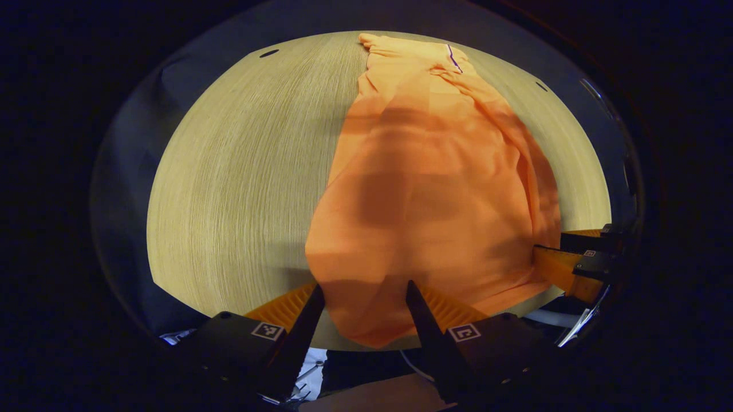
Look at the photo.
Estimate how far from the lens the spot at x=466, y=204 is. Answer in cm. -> 14.3 centimetres
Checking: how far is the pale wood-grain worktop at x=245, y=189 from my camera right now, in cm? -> 15.3 centimetres
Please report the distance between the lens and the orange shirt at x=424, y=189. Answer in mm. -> 147 millimetres
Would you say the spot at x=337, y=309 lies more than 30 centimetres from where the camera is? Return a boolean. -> False
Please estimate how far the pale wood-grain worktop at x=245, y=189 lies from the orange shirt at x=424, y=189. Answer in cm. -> 16.9 centimetres
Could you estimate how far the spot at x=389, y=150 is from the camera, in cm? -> 14.8 centimetres
